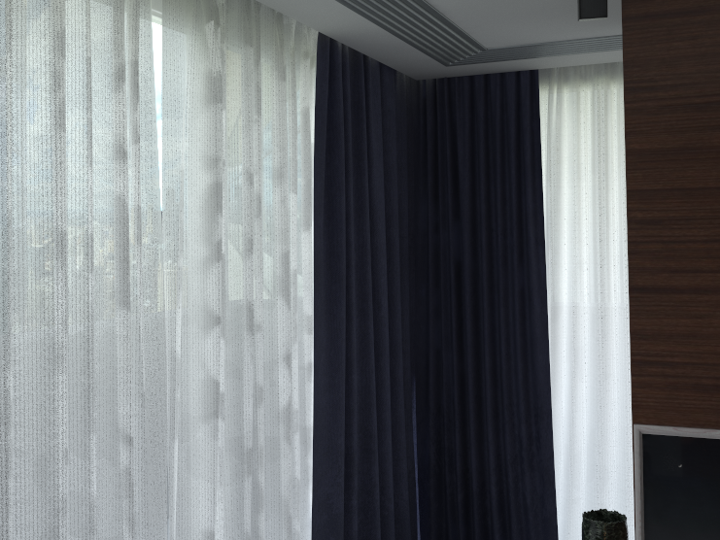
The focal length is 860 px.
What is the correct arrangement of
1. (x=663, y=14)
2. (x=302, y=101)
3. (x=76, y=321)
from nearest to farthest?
(x=76, y=321), (x=663, y=14), (x=302, y=101)

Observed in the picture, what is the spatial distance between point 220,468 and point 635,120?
5.38ft

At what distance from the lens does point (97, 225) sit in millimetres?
2180

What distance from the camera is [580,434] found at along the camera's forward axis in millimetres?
4157

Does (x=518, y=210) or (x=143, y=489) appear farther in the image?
(x=518, y=210)

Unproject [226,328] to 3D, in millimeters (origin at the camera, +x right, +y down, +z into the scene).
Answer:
(-427, 187, 2773)

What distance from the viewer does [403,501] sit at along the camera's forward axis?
4.08 m

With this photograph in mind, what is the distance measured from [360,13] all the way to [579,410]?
224 centimetres

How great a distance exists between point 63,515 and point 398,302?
87.3 inches

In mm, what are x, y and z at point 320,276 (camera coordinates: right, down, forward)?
(-153, 23, 3303)

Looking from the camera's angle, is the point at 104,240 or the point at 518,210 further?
the point at 518,210

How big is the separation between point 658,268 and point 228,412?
140 centimetres

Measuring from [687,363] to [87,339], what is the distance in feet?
5.46

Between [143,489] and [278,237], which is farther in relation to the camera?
[278,237]

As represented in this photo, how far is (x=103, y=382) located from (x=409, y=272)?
7.56 feet

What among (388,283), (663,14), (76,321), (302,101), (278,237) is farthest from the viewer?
(388,283)

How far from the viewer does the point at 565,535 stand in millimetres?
4169

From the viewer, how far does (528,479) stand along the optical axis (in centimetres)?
413

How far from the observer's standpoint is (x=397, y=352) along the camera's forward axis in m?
4.01

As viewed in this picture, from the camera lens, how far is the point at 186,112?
257 cm

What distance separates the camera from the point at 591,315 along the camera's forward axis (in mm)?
4108

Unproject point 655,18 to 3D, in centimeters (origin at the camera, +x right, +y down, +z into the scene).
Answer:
(87, -74, 250)

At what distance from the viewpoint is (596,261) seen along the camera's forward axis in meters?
4.03
